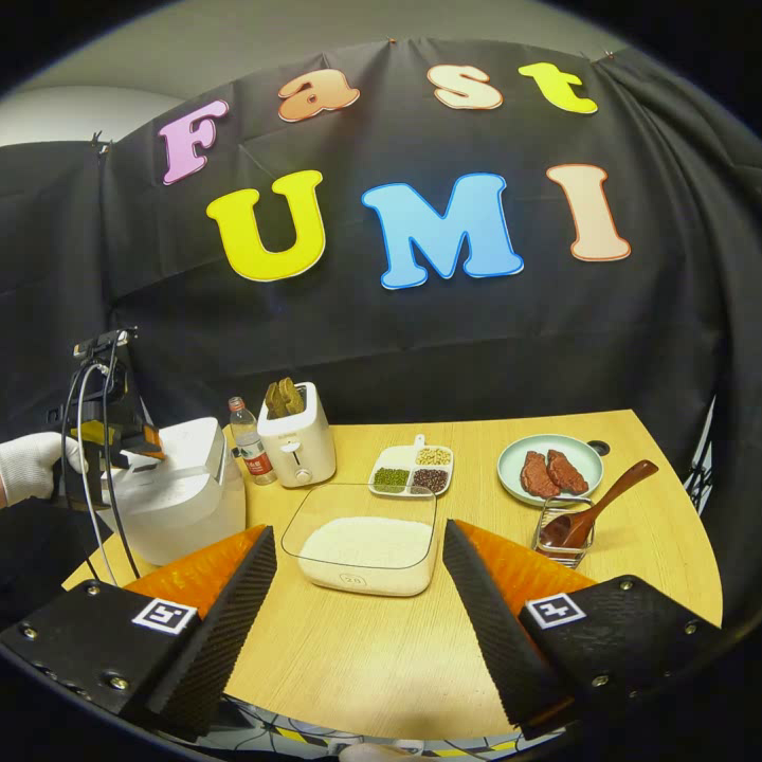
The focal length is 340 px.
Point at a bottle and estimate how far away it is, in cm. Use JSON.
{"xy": [250, 451], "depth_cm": 66.7}
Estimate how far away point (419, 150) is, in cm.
61.9
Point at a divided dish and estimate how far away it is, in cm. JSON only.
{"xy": [411, 473], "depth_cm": 64.0}
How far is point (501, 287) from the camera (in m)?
0.73
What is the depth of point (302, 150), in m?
0.66
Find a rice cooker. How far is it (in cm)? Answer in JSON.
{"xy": [183, 500], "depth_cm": 43.0}
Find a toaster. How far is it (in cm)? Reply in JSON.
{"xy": [302, 442], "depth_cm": 62.8}
